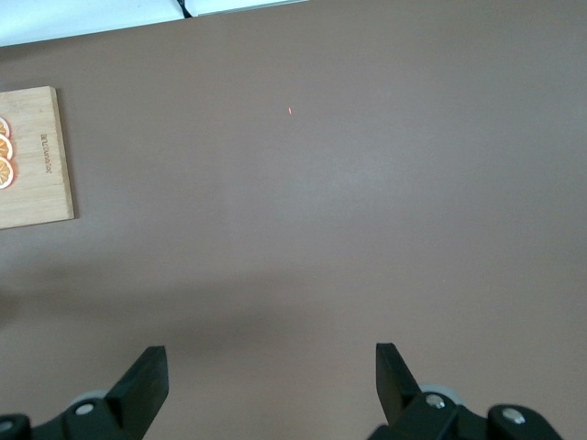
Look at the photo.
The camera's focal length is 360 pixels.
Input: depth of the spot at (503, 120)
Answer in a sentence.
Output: The depth is 637 millimetres.
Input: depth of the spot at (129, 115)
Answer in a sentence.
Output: The depth is 639 millimetres.
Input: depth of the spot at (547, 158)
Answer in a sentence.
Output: The depth is 639 millimetres.
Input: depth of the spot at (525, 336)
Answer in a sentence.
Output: The depth is 646 millimetres.
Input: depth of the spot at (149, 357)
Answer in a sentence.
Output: The depth is 135 millimetres.
